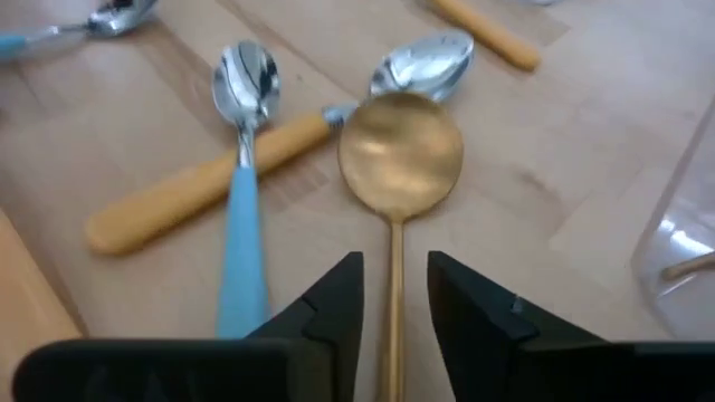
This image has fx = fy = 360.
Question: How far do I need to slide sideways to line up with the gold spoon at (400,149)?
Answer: 0.2 in to the right

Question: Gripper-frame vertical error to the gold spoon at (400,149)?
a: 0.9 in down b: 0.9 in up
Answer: b

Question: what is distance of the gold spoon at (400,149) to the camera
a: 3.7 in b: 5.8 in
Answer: b

